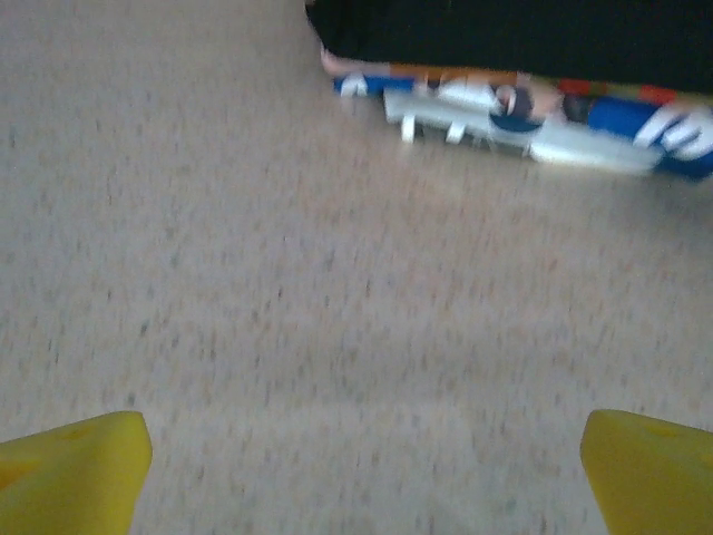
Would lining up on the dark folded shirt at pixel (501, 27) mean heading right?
yep
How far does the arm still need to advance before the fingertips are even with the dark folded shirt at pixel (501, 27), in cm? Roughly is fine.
approximately 15 cm
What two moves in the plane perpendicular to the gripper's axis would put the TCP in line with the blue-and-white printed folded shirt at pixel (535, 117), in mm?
right: 89 mm / up: 45 mm
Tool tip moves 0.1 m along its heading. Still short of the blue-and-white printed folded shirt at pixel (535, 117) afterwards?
yep
